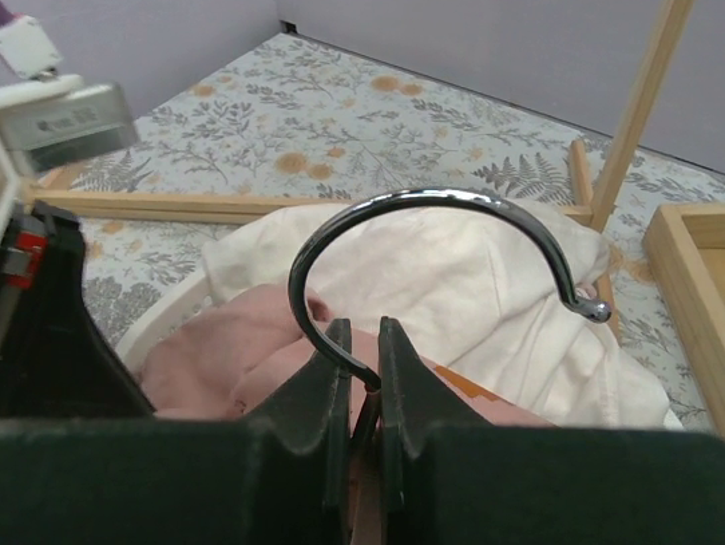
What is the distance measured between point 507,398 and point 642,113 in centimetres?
24.3

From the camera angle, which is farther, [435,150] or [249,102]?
[249,102]

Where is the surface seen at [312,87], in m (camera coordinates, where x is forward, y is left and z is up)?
(0.732, 0.070, 0.259)

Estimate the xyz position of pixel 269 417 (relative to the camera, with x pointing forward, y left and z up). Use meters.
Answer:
(0.080, 0.014, -0.022)

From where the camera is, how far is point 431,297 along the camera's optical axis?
0.333m

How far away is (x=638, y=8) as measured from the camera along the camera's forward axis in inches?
21.32

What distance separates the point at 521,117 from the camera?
65.7 centimetres

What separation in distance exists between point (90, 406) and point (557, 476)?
0.240m

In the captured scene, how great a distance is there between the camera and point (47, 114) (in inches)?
6.80

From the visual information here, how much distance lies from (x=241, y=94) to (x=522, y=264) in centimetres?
53.7

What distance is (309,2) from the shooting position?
81.2 centimetres

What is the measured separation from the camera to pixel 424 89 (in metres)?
0.712

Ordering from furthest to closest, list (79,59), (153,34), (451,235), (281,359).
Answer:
(153,34)
(79,59)
(451,235)
(281,359)

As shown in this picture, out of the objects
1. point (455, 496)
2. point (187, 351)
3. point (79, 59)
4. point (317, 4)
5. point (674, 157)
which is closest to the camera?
point (455, 496)

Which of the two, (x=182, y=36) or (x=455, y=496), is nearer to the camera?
(x=455, y=496)

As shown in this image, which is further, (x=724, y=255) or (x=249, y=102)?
(x=249, y=102)

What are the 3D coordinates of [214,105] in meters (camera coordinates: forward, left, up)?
(0.720, 0.203, 0.230)

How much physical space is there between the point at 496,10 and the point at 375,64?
0.195 m

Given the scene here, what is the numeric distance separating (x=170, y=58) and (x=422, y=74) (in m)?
0.367

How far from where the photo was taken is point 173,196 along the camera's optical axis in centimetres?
55.4

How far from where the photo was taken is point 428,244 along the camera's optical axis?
13.24 inches

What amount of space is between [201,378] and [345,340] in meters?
0.200

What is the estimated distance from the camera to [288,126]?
0.676 metres
